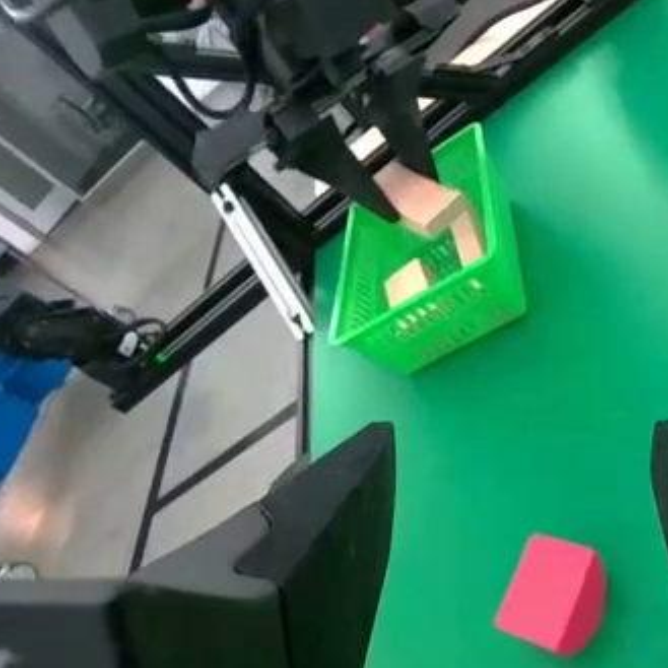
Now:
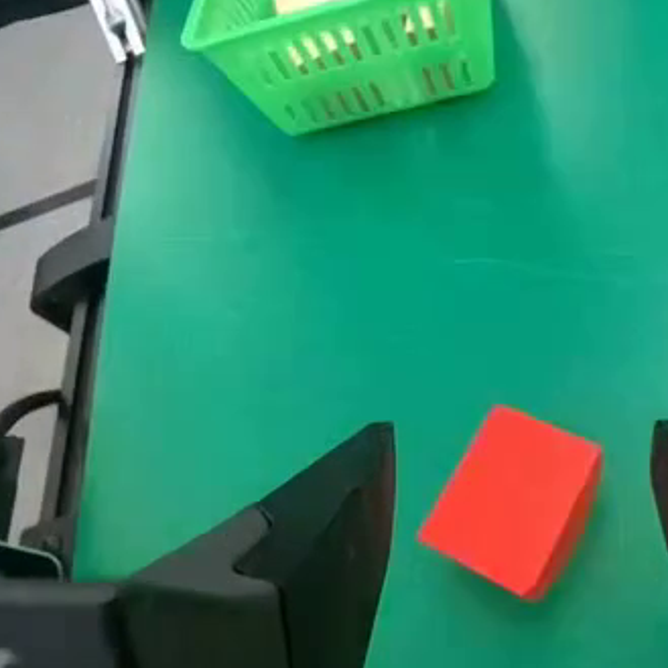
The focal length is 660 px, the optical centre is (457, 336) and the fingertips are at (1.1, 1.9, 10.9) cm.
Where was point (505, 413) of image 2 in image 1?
[541, 537]
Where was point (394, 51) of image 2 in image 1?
[464, 306]
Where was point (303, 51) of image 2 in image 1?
[407, 320]
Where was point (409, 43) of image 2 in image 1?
[471, 299]
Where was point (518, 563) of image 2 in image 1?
[550, 629]
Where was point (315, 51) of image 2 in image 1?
[414, 318]
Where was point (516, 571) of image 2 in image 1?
[550, 634]
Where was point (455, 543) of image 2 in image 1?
[515, 623]
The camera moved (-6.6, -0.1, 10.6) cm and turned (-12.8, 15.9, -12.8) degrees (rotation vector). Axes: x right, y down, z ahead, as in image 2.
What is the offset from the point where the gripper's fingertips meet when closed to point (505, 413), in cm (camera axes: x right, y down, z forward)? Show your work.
Match in image 1: (541, 537)
Lens distortion: small
Corrected for the turn = (541, 537) rotated by (12.8, -15.9, 12.8) degrees = (329, 378)
Parallax in x = 329 − 505 = -176 px
Pixels from centre = 329 − 457 = -128 px
Depth = (focal length × move right − pixels from centre × move ahead) / parallax = (660 × (-6.6) − (-128) × 10.6) / (-176) = (-4356 − (-1356.8)) / (-176) = -2999.2 / (-176) = 17.0 cm
Right of the camera = (x − centre x) × depth / focal length = (505 − 457) × 17.0 / 660 = 1.2 cm
Down from the camera = (y − centre y) × depth / focal length = (413 − 336) × 17.0 / 660 = 2.0 cm
Offset = (right, down, depth) − fingertips = (1.2, 2.0, 17.0) − (1.1, 1.9, 10.9) = (0.1, 0.1, 6.1) cm
Between the fingers? no
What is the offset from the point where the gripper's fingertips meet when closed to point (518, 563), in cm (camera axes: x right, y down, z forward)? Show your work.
Match in image 1: (550, 629)
Lens distortion: small
Corrected for the turn = (550, 629) rotated by (12.8, -15.9, 12.8) degrees = (319, 461)
Parallax in x = 319 − 518 = -199 px
Pixels from centre = 319 − 457 = -138 px
Depth = (focal length × move right − pixels from centre × move ahead) / parallax = (660 × (-6.6) − (-138) × 10.6) / (-199) = (-4356 − (-1462.8)) / (-199) = -2893.2 / (-199) = 14.5 cm
Right of the camera = (x − centre x) × depth / focal length = (518 − 457) × 14.5 / 660 = 1.3 cm
Down from the camera = (y − centre y) × depth / focal length = (563 − 336) × 14.5 / 660 = 5.0 cm
Offset = (right, down, depth) − fingertips = (1.3, 5.0, 14.5) − (1.1, 1.9, 10.9) = (0.2, 3.1, 3.6) cm
Between the fingers? no
